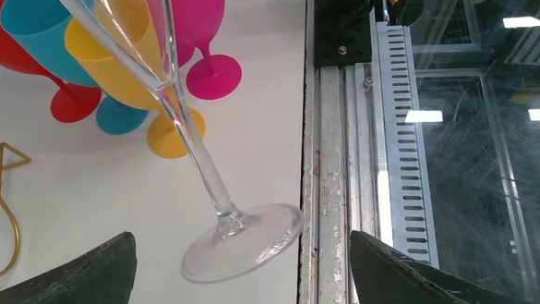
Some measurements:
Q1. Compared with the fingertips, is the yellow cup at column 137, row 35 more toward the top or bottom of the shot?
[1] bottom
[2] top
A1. 2

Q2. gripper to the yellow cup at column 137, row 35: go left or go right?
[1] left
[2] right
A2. 1

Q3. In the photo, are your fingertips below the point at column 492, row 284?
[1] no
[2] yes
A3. 1

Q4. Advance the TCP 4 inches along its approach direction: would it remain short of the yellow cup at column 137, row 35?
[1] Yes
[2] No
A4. 2

